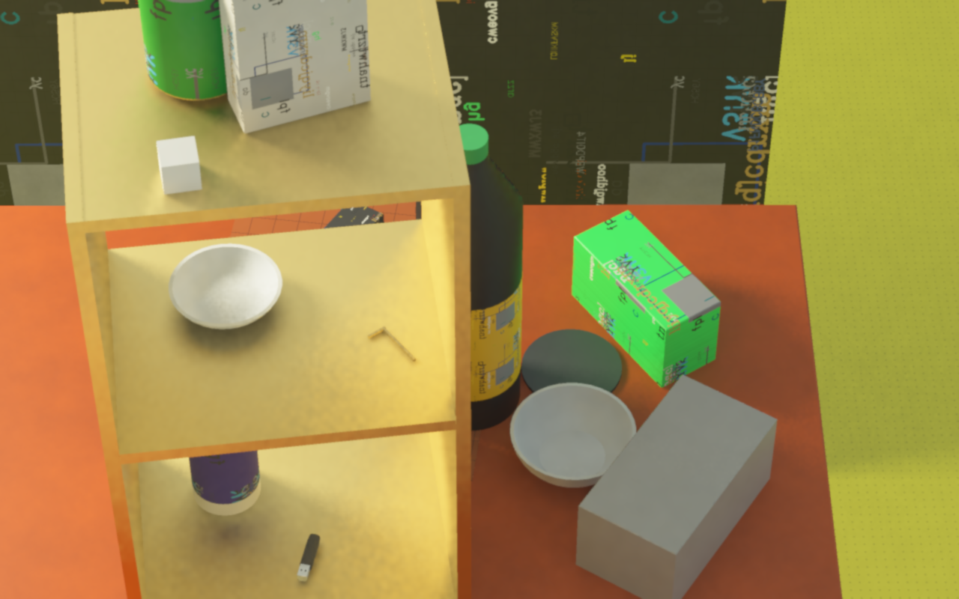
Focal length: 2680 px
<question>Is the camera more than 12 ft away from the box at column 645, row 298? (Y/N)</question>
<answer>N</answer>
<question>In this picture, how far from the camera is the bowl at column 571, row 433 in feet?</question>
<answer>7.6 ft, roughly.</answer>
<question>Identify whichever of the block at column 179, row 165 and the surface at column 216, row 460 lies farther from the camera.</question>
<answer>The surface at column 216, row 460 is further away.</answer>
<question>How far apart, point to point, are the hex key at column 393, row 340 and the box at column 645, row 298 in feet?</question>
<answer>1.1 ft</answer>
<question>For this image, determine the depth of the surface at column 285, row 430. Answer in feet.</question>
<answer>Estimated at 6.5 ft.</answer>
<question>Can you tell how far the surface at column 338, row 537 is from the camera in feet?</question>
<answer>Approximately 7.3 ft.</answer>
